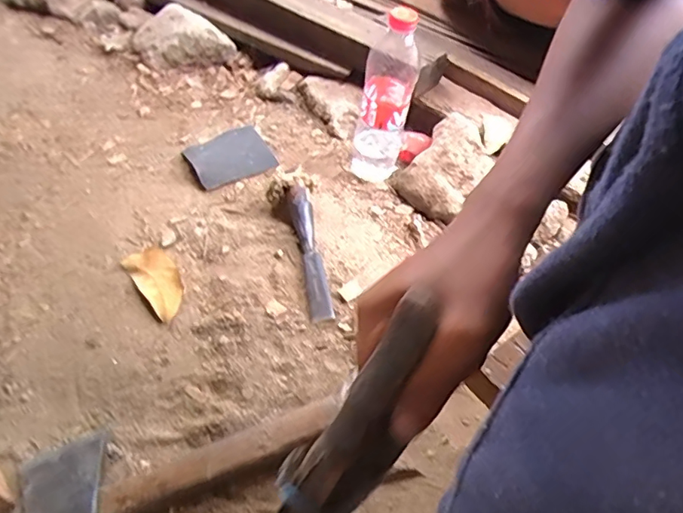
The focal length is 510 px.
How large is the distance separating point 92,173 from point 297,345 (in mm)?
399

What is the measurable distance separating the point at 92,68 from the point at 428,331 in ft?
2.858

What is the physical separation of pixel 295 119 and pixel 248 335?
0.392 metres

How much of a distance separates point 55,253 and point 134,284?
118mm

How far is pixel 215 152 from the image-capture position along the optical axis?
0.721m

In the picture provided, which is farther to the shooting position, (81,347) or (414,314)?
(81,347)

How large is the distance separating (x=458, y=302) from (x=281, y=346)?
32.7 cm

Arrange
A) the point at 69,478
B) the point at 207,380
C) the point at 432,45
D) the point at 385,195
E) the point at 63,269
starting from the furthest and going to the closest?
the point at 432,45, the point at 385,195, the point at 63,269, the point at 207,380, the point at 69,478

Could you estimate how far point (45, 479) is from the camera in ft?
1.434

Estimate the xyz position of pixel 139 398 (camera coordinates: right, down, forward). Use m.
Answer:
(-0.195, 0.137, 0.499)

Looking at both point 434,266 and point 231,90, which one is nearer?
point 434,266

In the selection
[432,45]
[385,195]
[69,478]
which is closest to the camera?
[69,478]

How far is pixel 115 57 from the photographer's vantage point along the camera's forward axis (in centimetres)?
89.1

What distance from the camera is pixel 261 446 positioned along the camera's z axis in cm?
43.8

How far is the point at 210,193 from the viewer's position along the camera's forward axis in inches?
26.69

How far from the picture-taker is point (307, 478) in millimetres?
250

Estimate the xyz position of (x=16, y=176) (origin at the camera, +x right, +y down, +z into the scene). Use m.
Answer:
(-0.433, -0.107, 0.681)

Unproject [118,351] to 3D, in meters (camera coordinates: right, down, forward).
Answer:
(-0.228, 0.097, 0.527)

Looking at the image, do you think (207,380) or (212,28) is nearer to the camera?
(207,380)

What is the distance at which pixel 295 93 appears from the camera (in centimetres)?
82.2

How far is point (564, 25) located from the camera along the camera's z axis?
1.089ft

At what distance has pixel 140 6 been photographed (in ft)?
3.319

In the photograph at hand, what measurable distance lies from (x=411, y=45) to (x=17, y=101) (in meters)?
0.627
